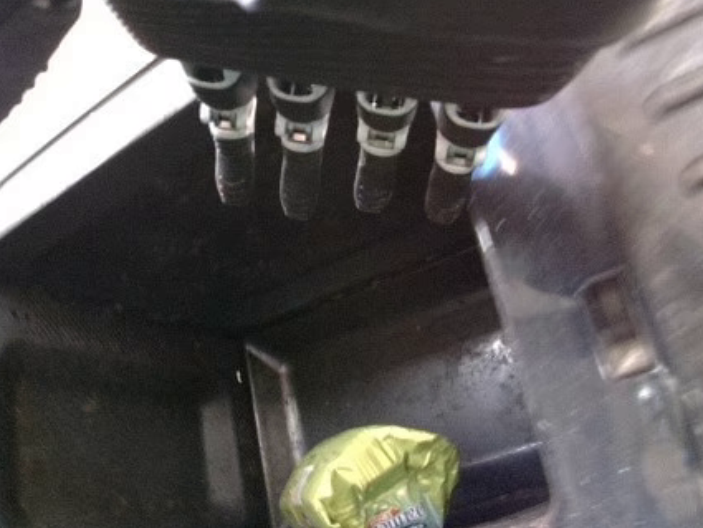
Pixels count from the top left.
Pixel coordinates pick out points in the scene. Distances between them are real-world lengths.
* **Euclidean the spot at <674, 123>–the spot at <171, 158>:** 7.8 in
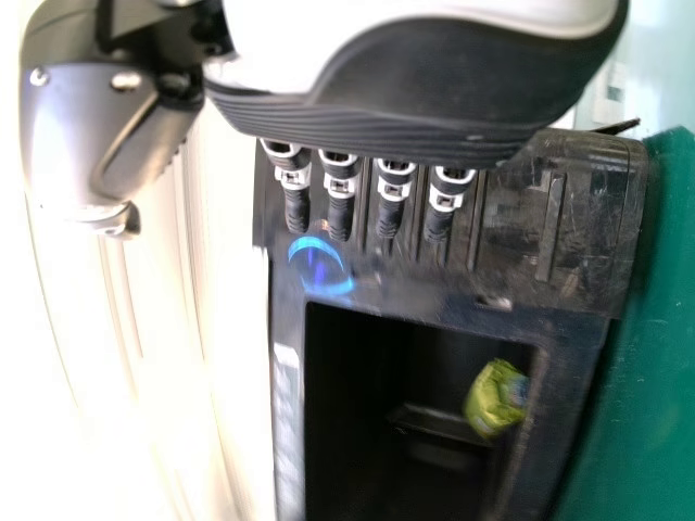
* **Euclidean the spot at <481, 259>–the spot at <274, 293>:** 6.2 in
